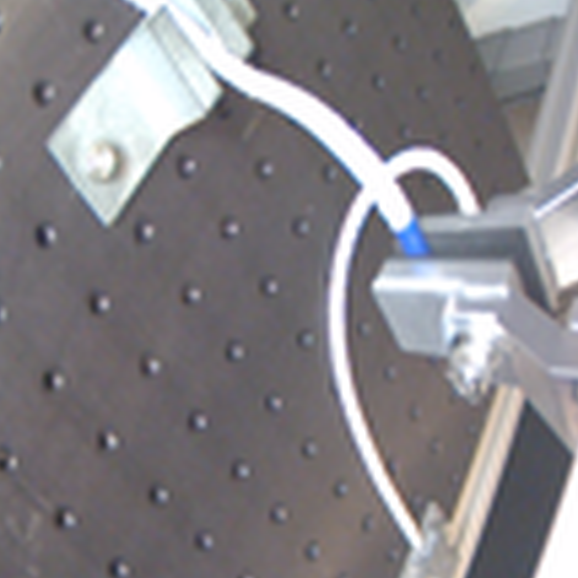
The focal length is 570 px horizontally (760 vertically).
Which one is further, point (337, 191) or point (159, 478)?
point (337, 191)

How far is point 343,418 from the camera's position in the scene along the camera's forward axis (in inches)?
9.99

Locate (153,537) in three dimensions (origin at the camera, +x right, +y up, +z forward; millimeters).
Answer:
(-49, -68, 196)

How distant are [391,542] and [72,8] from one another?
0.233 metres

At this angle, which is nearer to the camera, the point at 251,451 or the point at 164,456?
the point at 164,456

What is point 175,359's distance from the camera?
7.95 inches

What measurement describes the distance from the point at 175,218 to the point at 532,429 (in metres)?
0.368

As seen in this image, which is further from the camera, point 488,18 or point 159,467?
point 488,18

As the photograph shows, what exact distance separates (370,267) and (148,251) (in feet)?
0.365

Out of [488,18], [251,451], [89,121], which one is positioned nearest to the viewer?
[89,121]

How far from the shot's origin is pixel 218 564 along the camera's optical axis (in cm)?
21.3

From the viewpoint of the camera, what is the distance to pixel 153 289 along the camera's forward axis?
19.7 centimetres

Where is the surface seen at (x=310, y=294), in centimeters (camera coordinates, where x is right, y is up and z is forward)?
(0.9, -0.2, 24.1)

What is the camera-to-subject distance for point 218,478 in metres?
0.213

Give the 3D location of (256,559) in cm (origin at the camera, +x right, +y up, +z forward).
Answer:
(-1.3, -8.4, 22.4)

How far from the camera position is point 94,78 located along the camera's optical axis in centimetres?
18.2

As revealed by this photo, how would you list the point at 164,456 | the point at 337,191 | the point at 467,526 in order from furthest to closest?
the point at 467,526
the point at 337,191
the point at 164,456

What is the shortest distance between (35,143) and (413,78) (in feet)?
0.635

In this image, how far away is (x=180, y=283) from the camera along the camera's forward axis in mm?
203

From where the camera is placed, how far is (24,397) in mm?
168

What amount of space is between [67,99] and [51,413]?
78 mm

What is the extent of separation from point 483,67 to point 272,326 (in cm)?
19.8

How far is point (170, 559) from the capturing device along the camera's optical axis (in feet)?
0.655
